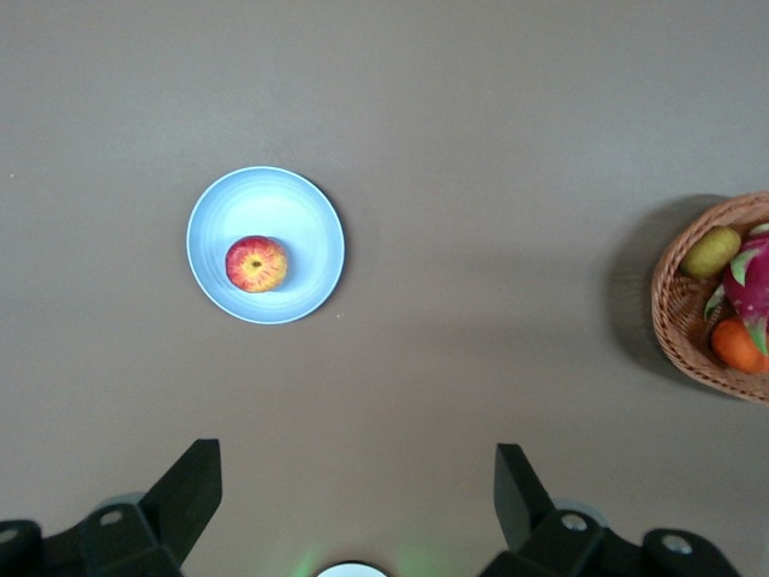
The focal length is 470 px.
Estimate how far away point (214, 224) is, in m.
0.59
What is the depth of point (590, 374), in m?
0.64
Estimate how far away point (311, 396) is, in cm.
65.0
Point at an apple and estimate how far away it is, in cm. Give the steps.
Pixel: (255, 261)
Endpoints: (225, 264), (286, 264)
Size in pixels = 286 - 225 = 61 px
Physical size: about 7.1 cm
Distance from the camera = focal length * physical size / size in pixels = 470 * 7.1 / 61 = 54.7 cm
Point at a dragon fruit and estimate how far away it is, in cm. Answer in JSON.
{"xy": [746, 275], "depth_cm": 54.1}
